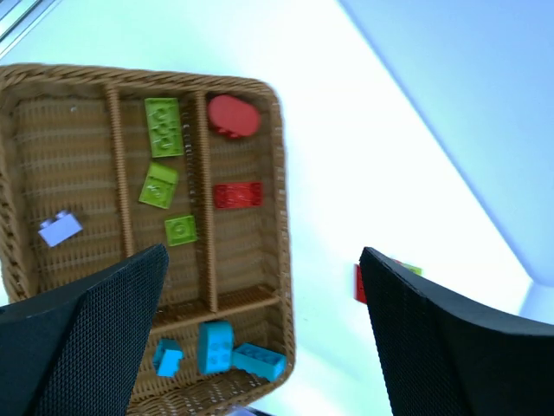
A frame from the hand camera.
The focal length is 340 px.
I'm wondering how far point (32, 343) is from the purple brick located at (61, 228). about 30.8 centimeters
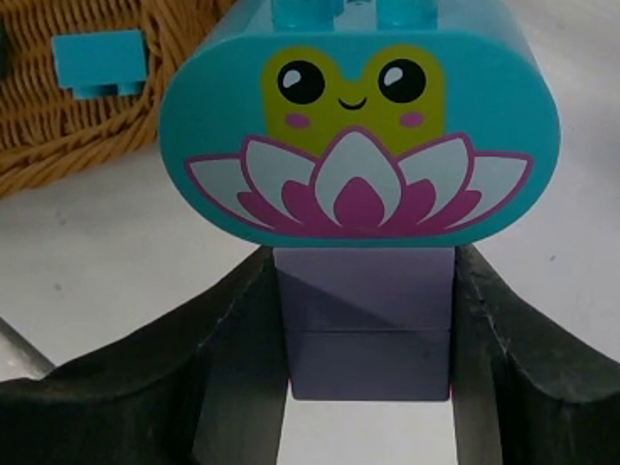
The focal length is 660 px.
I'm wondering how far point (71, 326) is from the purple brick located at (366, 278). about 31.3 centimeters
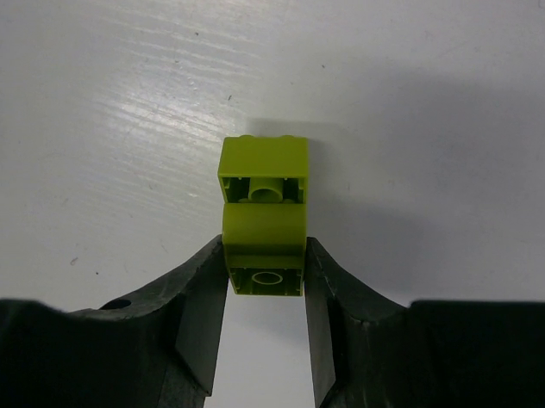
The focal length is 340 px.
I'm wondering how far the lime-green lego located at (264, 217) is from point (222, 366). about 12.5 centimeters
